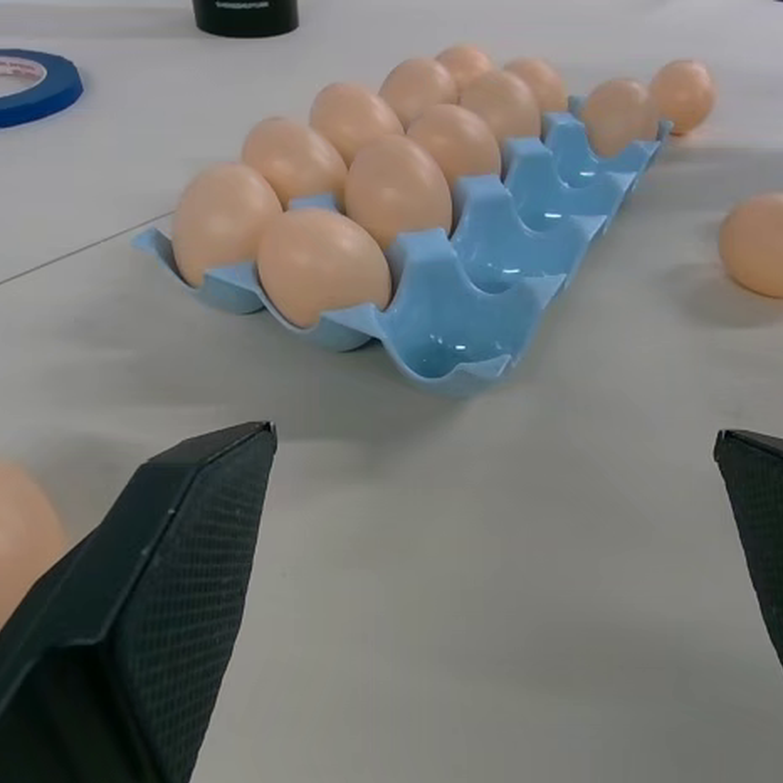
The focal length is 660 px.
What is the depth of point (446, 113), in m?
0.262
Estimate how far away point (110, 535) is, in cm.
6.5
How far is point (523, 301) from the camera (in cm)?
20.9
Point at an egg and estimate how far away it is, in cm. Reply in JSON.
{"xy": [227, 205], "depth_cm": 22.2}
